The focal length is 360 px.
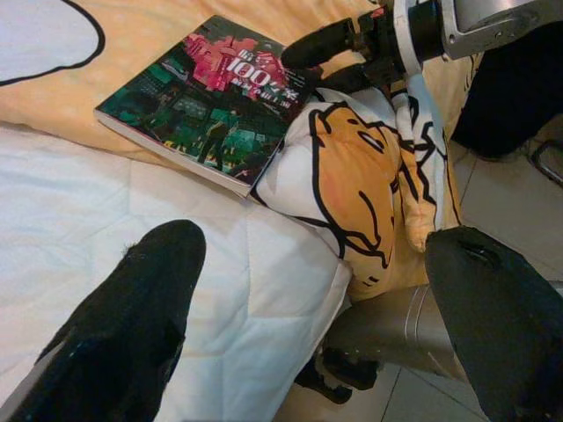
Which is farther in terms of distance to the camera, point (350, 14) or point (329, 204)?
point (350, 14)

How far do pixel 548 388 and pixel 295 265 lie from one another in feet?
0.81

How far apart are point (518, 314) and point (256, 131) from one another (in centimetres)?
25.5

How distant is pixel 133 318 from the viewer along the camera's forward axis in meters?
0.06

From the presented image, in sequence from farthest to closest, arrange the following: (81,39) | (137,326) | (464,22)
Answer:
(81,39), (464,22), (137,326)

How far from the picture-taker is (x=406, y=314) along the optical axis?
1.334ft

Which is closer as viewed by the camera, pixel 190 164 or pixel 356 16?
pixel 190 164

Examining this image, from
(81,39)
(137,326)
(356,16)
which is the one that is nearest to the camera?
(137,326)

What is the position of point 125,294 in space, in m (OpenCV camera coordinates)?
(-0.029, 0.015, 0.066)

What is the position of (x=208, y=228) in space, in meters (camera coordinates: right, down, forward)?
(-0.059, 0.013, 0.279)

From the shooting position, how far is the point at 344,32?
291mm

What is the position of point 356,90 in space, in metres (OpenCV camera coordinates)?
(0.071, -0.118, 0.351)

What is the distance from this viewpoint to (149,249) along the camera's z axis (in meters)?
0.08

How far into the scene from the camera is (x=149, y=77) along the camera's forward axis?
302 mm

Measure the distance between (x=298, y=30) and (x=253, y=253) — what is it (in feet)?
0.80

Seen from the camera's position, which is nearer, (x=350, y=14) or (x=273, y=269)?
(x=273, y=269)

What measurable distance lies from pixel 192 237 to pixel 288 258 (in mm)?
212

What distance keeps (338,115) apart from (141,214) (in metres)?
0.19

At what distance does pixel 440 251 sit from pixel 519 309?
0.093 feet

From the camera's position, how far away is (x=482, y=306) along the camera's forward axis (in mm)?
77

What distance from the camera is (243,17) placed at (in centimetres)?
37.7

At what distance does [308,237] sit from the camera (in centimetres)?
31.2

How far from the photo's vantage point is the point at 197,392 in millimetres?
232
